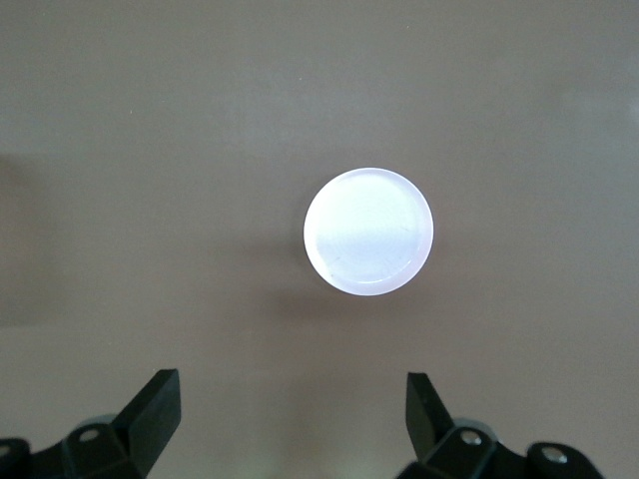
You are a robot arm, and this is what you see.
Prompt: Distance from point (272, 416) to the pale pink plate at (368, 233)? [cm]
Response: 33.2cm.

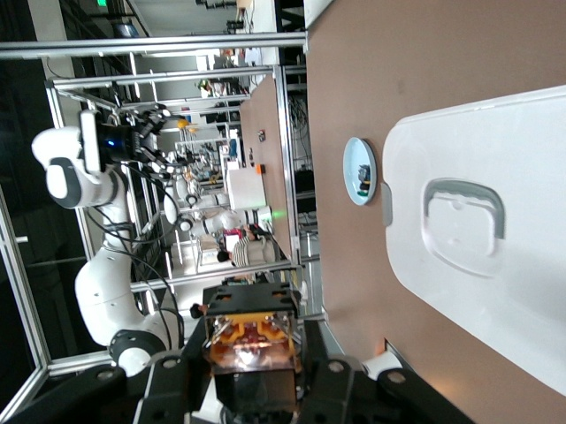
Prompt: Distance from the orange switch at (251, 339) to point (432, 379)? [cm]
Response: 74.1cm.

